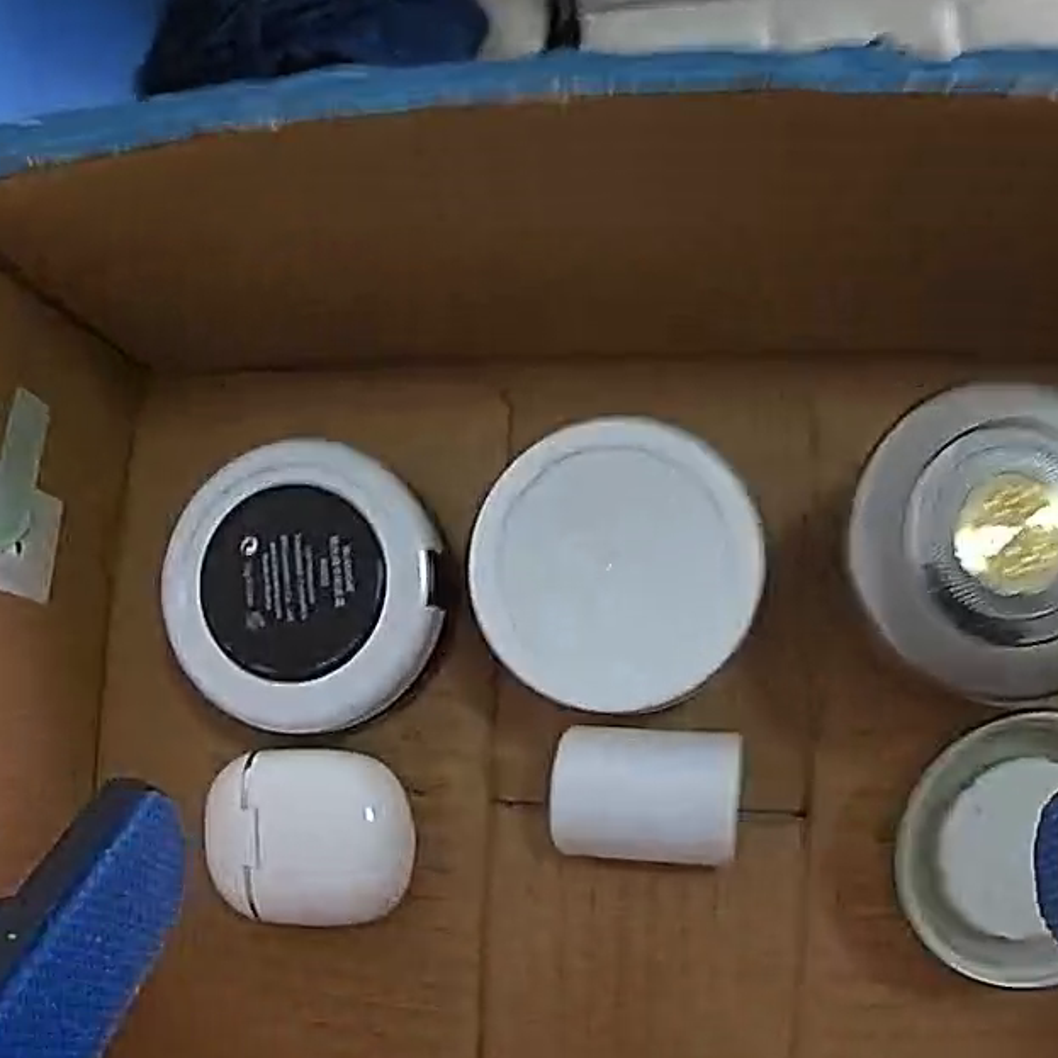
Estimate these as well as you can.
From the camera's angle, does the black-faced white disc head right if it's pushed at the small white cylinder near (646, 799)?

yes

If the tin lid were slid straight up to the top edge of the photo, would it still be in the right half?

yes

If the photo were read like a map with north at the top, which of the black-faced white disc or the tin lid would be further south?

the tin lid

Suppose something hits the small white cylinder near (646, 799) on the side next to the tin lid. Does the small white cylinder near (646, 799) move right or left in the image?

left

